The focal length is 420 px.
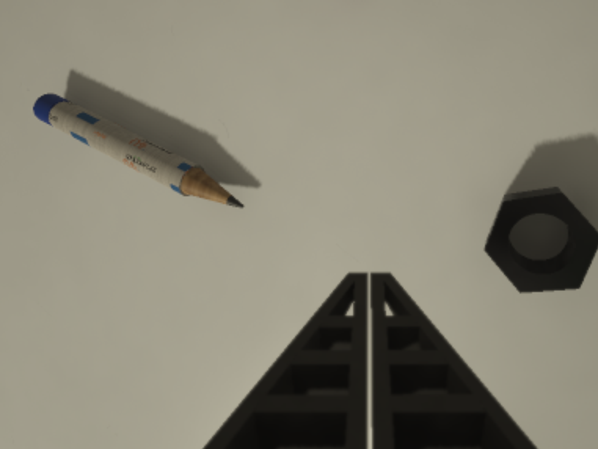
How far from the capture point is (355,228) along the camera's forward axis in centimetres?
17.8

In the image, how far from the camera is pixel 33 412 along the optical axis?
30.7cm

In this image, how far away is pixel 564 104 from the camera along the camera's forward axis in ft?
0.425

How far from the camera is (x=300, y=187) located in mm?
186

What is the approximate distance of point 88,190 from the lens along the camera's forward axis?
24.9 cm

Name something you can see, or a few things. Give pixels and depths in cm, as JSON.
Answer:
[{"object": "marker", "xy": [131, 149], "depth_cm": 20.8}, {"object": "nut", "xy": [554, 267], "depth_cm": 13.2}]

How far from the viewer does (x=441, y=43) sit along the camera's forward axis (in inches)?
5.72

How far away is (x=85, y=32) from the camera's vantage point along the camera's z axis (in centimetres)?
22.9
